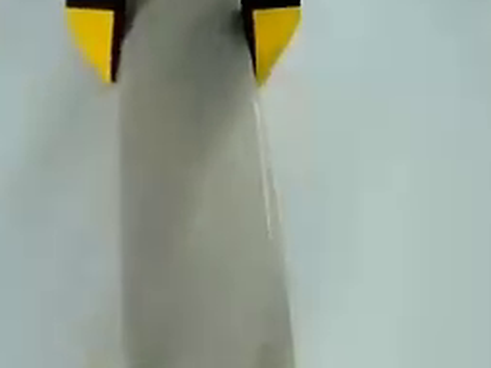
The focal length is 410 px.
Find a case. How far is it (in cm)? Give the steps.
Pixel: (191, 203)
Endpoints: (121, 207), (270, 190)
Span in the image = sqrt((270 - 121)**2 + (207 - 190)**2) = 150 px
True span ~ 5.2 cm
Depth = focal length * true span / span in the image = 410 * 5.2 / 150 = 14.2 cm
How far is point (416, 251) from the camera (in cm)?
17.0
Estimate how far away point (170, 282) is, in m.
0.126
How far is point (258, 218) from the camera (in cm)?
13.7
